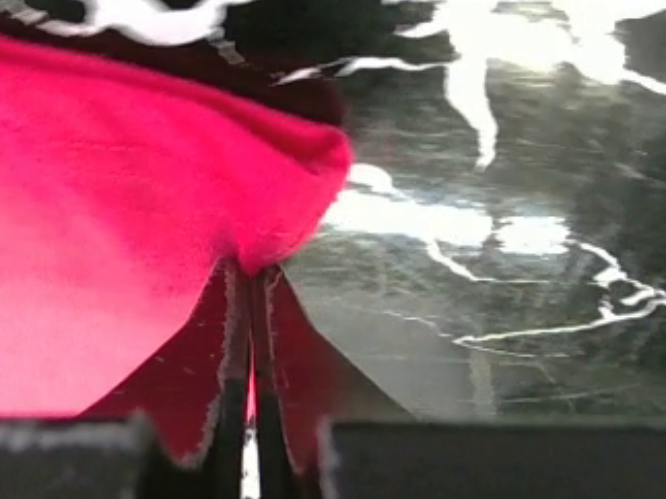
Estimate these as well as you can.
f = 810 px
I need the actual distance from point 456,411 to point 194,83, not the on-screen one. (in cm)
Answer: 9.9 cm.
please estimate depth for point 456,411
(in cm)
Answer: 18.4 cm.
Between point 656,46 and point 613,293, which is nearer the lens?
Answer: Point 656,46.
